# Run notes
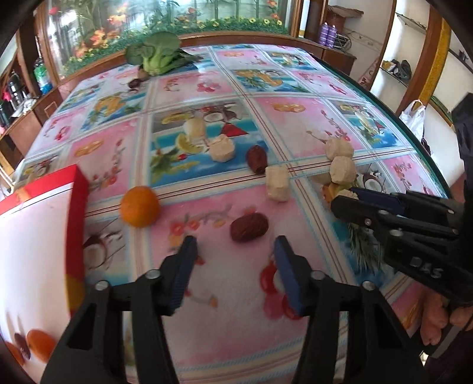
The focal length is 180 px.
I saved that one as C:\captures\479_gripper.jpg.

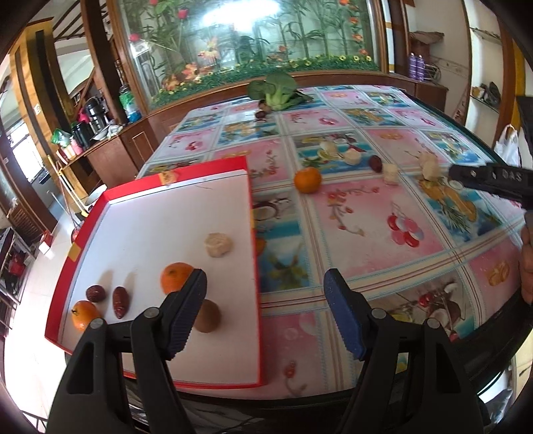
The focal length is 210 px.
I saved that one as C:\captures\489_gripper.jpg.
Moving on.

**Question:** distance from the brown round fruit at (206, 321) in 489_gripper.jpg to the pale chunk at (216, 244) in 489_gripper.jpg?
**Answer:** ~0.069 m

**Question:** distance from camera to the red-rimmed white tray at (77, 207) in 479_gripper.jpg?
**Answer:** ~0.115 m

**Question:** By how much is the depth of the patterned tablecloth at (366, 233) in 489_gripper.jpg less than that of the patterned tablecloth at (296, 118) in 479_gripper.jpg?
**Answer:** 0.036 m

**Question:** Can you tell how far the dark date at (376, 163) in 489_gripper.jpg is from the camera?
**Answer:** ~0.231 m

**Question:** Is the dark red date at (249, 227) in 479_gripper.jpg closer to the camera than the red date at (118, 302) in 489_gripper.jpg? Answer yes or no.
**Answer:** Yes

